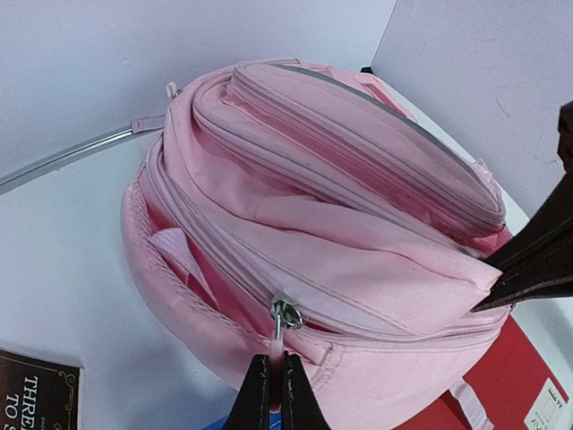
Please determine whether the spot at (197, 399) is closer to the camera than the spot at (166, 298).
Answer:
no
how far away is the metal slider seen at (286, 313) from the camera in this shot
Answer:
0.095 metres
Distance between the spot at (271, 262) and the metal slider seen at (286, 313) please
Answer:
0.019 metres
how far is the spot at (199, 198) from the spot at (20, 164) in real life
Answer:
0.388 metres
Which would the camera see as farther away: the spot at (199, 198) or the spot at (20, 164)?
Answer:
the spot at (20, 164)
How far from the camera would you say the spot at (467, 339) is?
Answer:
0.111 metres
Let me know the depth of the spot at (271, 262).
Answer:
0.105 metres
